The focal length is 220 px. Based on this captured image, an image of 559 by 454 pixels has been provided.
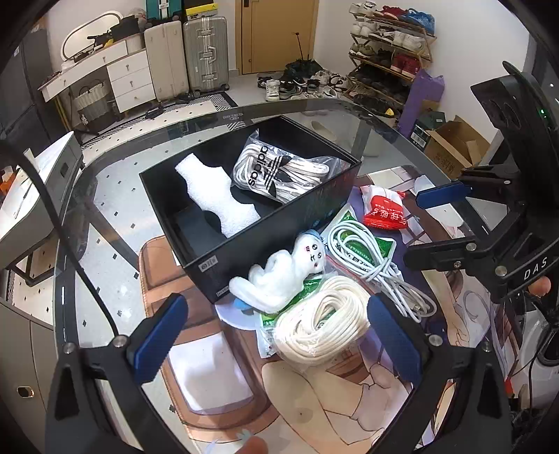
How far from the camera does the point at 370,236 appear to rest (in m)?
0.19

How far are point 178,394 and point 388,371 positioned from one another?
7.18 inches

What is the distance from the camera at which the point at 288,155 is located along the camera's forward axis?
20.1 cm

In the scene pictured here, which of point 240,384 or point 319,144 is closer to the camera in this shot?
point 240,384

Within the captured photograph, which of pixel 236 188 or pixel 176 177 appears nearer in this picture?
pixel 176 177

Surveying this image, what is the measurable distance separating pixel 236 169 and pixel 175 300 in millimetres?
171

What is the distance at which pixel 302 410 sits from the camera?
4.94 inches

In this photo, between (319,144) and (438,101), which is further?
(438,101)

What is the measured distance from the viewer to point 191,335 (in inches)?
6.16

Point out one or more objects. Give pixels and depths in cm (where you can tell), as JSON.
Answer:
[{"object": "black box", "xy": [273, 227], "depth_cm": 14.8}, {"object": "wooden door", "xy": [275, 35]}, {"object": "pale floor", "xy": [244, 92], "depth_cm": 148.7}, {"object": "loaded shoe rack", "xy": [391, 52]}, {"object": "glass-topped table", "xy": [115, 196]}]

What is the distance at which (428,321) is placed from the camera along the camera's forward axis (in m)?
0.17

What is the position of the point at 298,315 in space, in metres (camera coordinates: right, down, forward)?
(0.015, 0.060, 0.146)

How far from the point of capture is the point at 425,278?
19.7 centimetres

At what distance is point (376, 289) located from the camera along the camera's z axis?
17.4cm

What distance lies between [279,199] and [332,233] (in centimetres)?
6.2

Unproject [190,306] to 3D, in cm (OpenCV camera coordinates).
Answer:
(-7.8, 6.6, 17.1)

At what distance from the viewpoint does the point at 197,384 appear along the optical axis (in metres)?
0.13

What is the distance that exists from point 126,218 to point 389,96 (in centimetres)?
175.7
